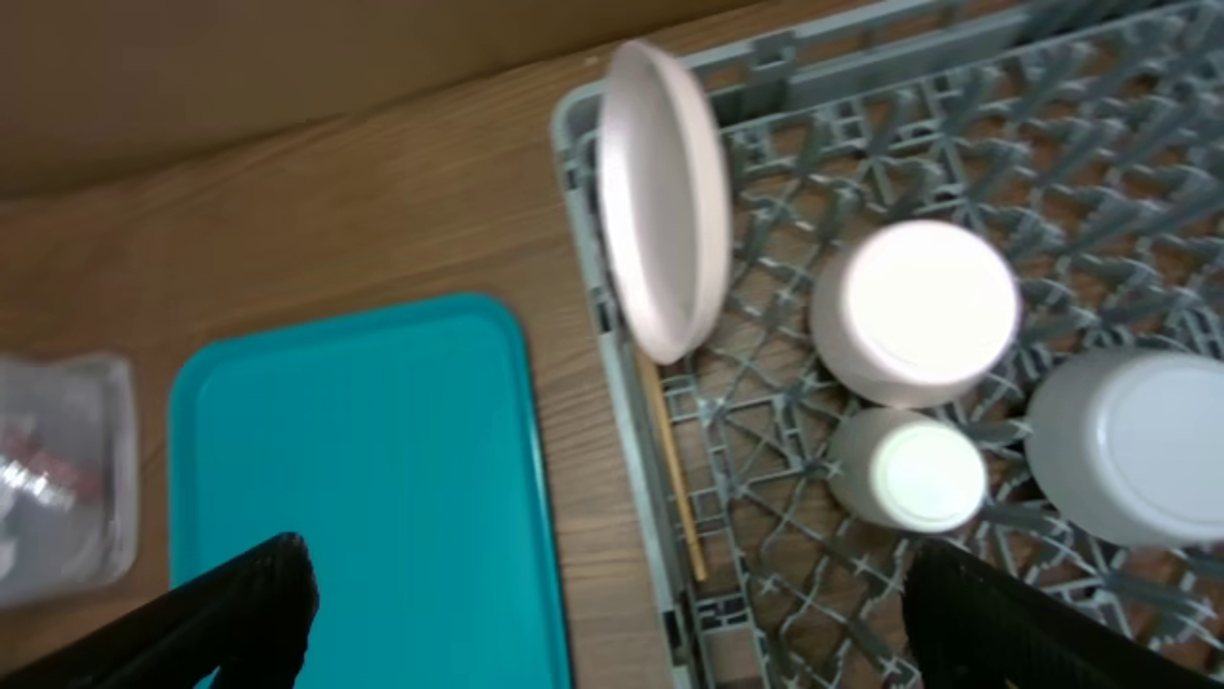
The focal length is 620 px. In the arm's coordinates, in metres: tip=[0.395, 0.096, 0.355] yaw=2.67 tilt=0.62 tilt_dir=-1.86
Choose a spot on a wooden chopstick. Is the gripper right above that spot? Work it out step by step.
Wooden chopstick: pixel (674, 469)
Going straight down, the gripper lands at: (672, 479)
Error right in the image ≈ 0.001 m
Error up in the image ≈ 0.007 m
Image right, in the arm's axes = (cos(yaw), sin(yaw)) = (cos(2.67), sin(2.67)) = (-0.891, 0.454)
Image up, in the arm's axes = (-sin(yaw), cos(yaw)) = (-0.454, -0.891)
Move = error right × image right + error up × image up = 0.001 × (-0.891, 0.454) + 0.007 × (-0.454, -0.891) = (-0.004, -0.006) m
Goal = tip + move = (0.395, 0.096) + (-0.004, -0.006) = (0.391, 0.090) m
Distance to move = √((-0.004)² + (-0.006)²) = 0.007 m
Lined up (within 0.02 m)? 0.007 < 0.02, so yes
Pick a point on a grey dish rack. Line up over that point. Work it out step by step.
Grey dish rack: pixel (570, 142)
Going straight down, the gripper lands at: (672, 479)
Error right in the image ≈ -0.062 m
Error up in the image ≈ 0.218 m
Image right, in the arm's axes = (cos(yaw), sin(yaw)) = (cos(2.67), sin(2.67)) = (-0.891, 0.454)
Image up, in the arm's axes = (-sin(yaw), cos(yaw)) = (-0.454, -0.891)
Move = error right × image right + error up × image up = -0.062 × (-0.891, 0.454) + 0.218 × (-0.454, -0.891) = (-0.044, -0.222) m
Goal = tip + move = (0.395, 0.096) + (-0.044, -0.222) = (0.351, -0.126) m
Distance to move = √((-0.044)² + (-0.222)²) = 0.226 m
Lined up before the move (within 0.02 m)? 0.226 ≥ 0.02, so no
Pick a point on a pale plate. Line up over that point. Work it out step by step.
Pale plate: pixel (658, 192)
Going straight down, the gripper lands at: (672, 479)
Error right in the image ≈ -0.004 m
Error up in the image ≈ 0.174 m
Image right, in the arm's axes = (cos(yaw), sin(yaw)) = (cos(2.67), sin(2.67)) = (-0.891, 0.454)
Image up, in the arm's axes = (-sin(yaw), cos(yaw)) = (-0.454, -0.891)
Move = error right × image right + error up × image up = -0.004 × (-0.891, 0.454) + 0.174 × (-0.454, -0.891) = (-0.075, -0.157) m
Goal = tip + move = (0.395, 0.096) + (-0.075, -0.157) = (0.320, -0.061) m
Distance to move = √((-0.075)² + (-0.157)²) = 0.174 m
Lined up before the move (within 0.02 m)? 0.174 ≥ 0.02, so no
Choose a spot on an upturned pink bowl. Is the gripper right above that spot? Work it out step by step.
Upturned pink bowl: pixel (915, 312)
Going straight down, the gripper lands at: (672, 479)
Error right in the image ≈ 0.143 m
Error up in the image ≈ 0.099 m
Image right, in the arm's axes = (cos(yaw), sin(yaw)) = (cos(2.67), sin(2.67)) = (-0.891, 0.454)
Image up, in the arm's axes = (-sin(yaw), cos(yaw)) = (-0.454, -0.891)
Move = error right × image right + error up × image up = 0.143 × (-0.891, 0.454) + 0.099 × (-0.454, -0.891) = (-0.172, -0.023) m
Goal = tip + move = (0.395, 0.096) + (-0.172, -0.023) = (0.223, 0.073) m
Distance to move = √((-0.172)² + (-0.023)²) = 0.174 m
Lined up (within 0.02 m)? 0.174 ≥ 0.02, so no
